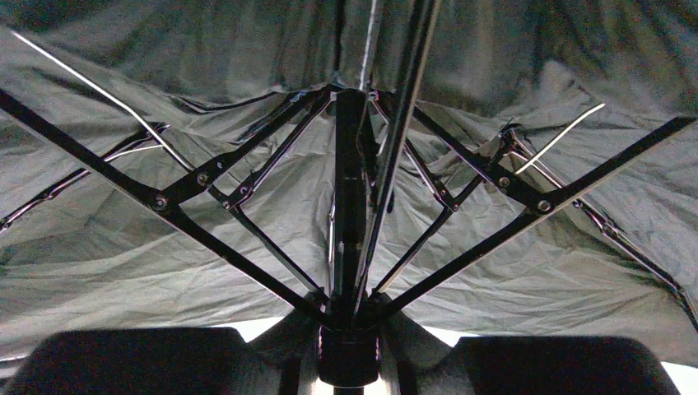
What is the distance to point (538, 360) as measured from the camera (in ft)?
0.106

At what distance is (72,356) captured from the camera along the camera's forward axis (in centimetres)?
3.3
